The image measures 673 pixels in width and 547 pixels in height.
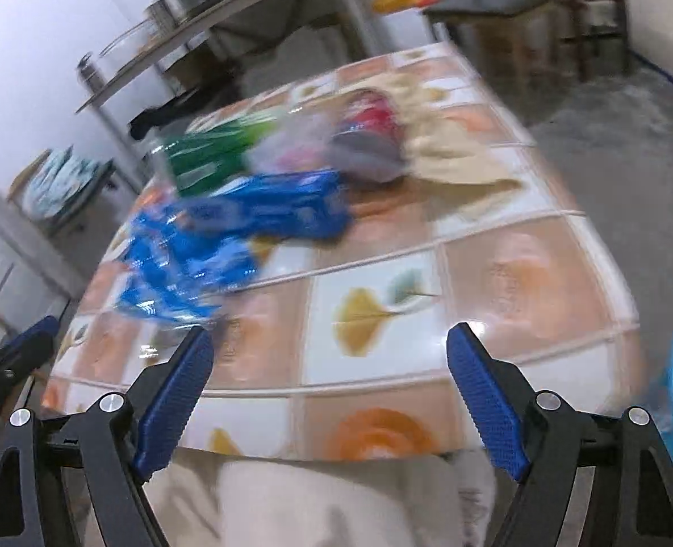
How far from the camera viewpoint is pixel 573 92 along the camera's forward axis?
100.4 centimetres

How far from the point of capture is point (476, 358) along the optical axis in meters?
0.095

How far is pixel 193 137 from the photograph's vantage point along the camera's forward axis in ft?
1.011

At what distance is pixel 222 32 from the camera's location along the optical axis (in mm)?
1633

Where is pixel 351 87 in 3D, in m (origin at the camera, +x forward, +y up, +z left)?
(0.498, 0.291, -0.025)

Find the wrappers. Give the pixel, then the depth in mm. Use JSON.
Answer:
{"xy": [232, 232], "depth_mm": 341}

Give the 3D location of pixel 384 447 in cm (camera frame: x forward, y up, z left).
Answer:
(18.3, -10.1, -2.8)

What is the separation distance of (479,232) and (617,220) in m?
0.747

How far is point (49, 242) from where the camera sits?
4.000 feet

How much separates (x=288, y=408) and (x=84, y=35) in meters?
2.573

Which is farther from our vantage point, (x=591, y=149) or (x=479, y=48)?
(x=479, y=48)

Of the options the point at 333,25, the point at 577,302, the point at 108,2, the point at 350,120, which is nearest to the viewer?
the point at 577,302

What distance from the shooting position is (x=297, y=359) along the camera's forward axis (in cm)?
23.1

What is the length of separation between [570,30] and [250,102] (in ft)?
4.131

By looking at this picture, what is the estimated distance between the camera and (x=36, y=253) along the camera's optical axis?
1371 millimetres

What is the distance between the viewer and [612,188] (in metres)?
0.718

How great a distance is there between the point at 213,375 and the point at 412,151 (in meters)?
0.233

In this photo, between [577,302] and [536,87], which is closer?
[577,302]
